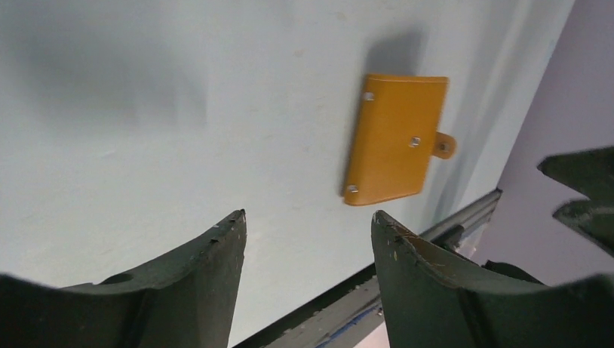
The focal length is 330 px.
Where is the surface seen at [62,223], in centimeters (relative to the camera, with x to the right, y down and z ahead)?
(-10.1, 2.0, 13.5)

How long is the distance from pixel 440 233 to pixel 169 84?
460 mm

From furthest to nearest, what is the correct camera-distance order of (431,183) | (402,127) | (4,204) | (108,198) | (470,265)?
(431,183)
(402,127)
(108,198)
(4,204)
(470,265)

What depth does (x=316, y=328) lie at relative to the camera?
0.34 meters

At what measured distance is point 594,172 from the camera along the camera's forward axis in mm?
237

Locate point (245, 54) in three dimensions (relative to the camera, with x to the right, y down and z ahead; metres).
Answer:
(-0.031, -0.059, 0.163)

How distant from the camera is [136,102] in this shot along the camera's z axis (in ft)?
0.45

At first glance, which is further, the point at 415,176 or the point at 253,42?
the point at 415,176

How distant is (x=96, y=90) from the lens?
126 millimetres

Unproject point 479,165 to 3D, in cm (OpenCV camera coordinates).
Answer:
(28.0, -1.4, 51.9)

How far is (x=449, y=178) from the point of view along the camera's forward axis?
1.457 ft

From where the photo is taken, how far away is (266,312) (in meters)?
0.26

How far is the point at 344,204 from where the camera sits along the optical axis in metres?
0.28

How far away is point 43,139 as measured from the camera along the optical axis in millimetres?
120

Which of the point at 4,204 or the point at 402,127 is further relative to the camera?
the point at 402,127

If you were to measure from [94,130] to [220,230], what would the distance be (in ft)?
0.22

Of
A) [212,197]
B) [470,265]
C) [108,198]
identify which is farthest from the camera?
[212,197]

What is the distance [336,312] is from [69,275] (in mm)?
275

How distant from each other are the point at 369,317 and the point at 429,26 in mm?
349

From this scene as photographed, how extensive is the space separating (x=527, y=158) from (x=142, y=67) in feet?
2.40

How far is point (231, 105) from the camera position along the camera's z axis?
0.551 ft

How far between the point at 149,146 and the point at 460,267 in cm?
13.3
